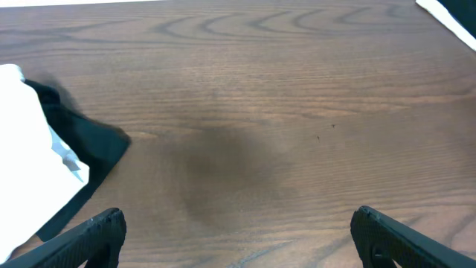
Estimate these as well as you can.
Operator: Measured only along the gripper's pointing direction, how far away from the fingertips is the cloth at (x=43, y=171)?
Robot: 134 mm.
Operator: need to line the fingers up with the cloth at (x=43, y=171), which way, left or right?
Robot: My answer: left.
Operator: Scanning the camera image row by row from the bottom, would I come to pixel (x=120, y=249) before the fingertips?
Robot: Yes.
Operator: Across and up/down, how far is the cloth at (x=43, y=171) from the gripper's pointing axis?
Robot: The gripper should go 203 mm to the left and 71 mm down.
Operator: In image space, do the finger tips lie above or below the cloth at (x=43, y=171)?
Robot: In the 2D image, the finger tips are below the cloth at (x=43, y=171).
